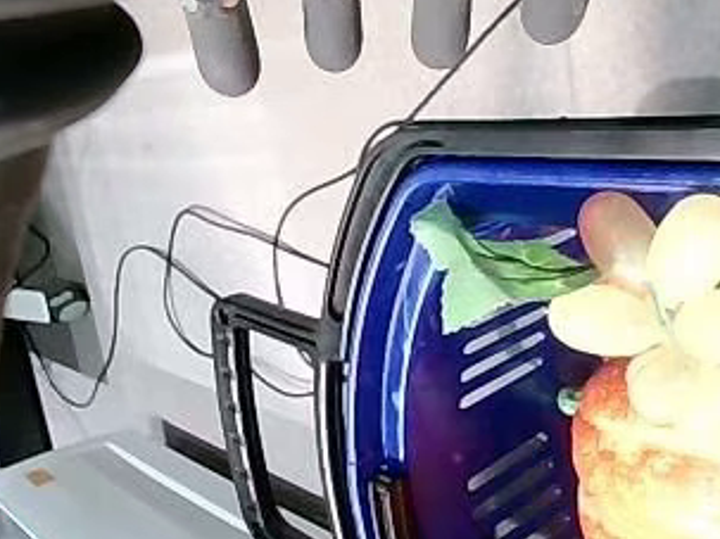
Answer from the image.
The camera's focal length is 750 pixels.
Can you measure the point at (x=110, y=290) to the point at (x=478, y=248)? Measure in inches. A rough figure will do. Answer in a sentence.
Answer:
The straight-line distance between the point at (x=110, y=290) and the point at (x=478, y=248) is 46 in.
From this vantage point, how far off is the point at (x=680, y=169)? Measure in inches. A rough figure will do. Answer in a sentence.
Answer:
The image puts the point at (x=680, y=169) at a depth of 9 in.
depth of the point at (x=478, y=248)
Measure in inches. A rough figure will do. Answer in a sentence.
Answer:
By my estimate, the point at (x=478, y=248) is 10 in from the camera.
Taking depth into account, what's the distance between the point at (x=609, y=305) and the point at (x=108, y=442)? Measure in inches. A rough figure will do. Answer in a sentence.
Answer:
A string stretched from the point at (x=609, y=305) to the point at (x=108, y=442) would measure 45 in.
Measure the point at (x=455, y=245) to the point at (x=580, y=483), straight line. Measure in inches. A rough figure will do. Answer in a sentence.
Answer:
In the real scene, the point at (x=455, y=245) and the point at (x=580, y=483) are separated by 4 in, point to point.
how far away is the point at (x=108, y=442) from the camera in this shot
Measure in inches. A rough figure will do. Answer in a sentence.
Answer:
The point at (x=108, y=442) lies at roughly 48 in from the camera.
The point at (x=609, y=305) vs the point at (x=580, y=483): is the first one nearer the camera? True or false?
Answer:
true
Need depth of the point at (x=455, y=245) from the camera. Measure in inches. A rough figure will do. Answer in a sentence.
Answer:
Looking through the camera, the point at (x=455, y=245) is about 10 in away.
